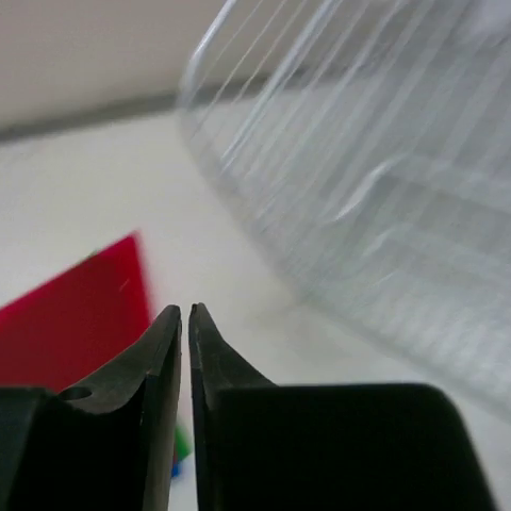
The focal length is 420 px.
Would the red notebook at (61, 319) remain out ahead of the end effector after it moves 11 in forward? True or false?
false
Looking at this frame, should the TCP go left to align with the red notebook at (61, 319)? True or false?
true
